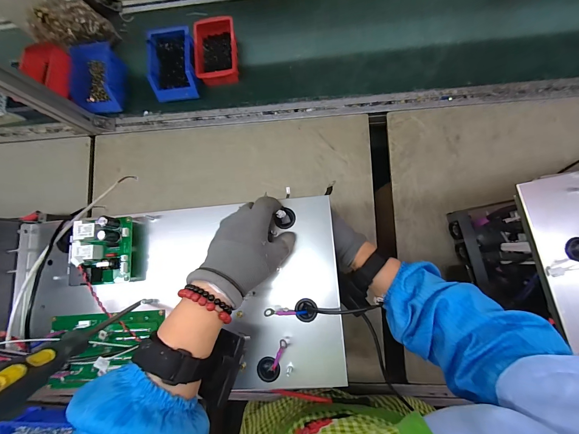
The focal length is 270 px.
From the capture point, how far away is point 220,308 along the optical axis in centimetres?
26.2

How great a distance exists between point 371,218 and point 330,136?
21.6 cm

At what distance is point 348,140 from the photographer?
64.7cm

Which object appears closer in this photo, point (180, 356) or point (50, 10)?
point (180, 356)

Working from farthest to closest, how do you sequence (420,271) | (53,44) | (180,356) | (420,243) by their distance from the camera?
(53,44) → (420,243) → (420,271) → (180,356)

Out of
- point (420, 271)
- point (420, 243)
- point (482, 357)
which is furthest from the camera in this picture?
point (420, 243)

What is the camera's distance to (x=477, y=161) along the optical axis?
0.607 m

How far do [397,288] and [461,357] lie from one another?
0.317 feet

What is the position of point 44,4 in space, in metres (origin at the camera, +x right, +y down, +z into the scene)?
(-0.577, -0.501, 0.648)

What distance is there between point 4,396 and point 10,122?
34.64 inches

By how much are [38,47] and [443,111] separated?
0.962 m

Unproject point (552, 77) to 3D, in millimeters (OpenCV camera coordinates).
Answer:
(586, -310, 612)

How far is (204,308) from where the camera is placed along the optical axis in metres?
0.253

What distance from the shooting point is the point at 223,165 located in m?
0.676

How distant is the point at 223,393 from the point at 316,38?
0.755m

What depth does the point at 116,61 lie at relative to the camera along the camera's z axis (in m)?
0.674

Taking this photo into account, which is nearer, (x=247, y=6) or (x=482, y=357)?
(x=482, y=357)

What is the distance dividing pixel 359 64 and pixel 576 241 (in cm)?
55.9

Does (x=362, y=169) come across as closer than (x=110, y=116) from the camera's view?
Yes

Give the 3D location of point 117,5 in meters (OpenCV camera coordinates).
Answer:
(-0.469, -0.578, 0.751)

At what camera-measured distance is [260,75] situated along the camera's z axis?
69.0 cm

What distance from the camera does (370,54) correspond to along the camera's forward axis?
2.207ft

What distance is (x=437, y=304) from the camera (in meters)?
0.328
